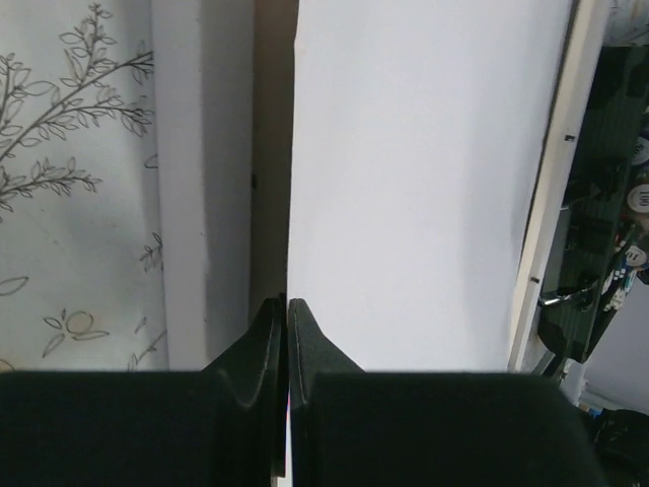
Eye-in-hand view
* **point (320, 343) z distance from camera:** 9.8 centimetres
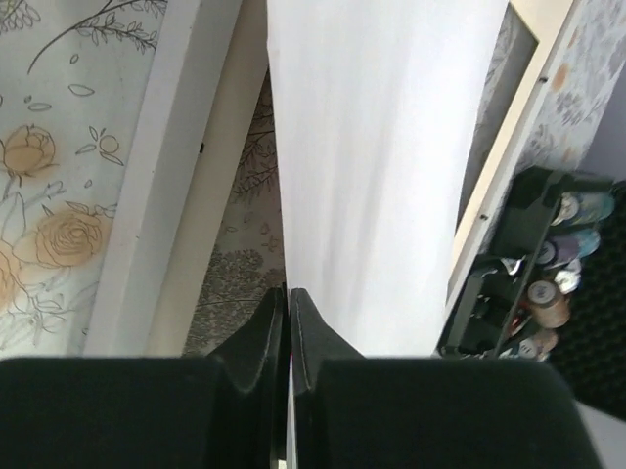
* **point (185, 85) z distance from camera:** 18.6 centimetres
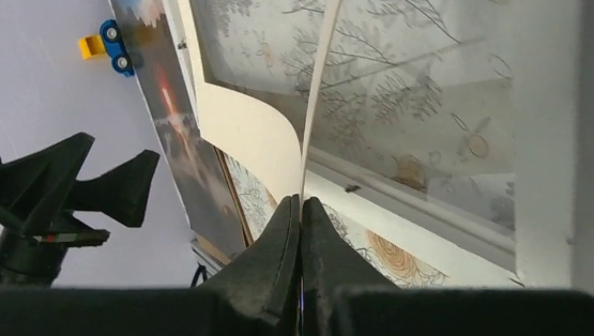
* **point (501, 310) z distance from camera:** 3.2 centimetres
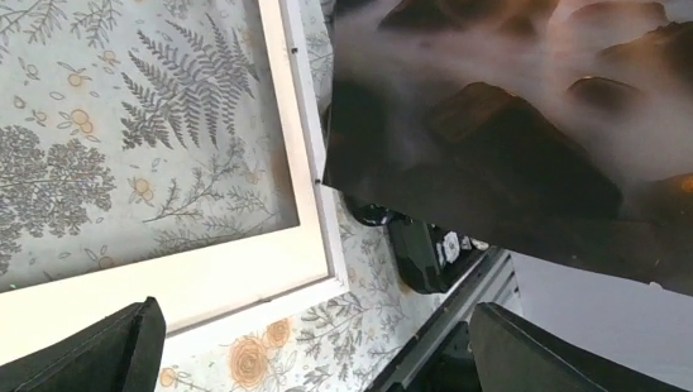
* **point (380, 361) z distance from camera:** 57.2 centimetres
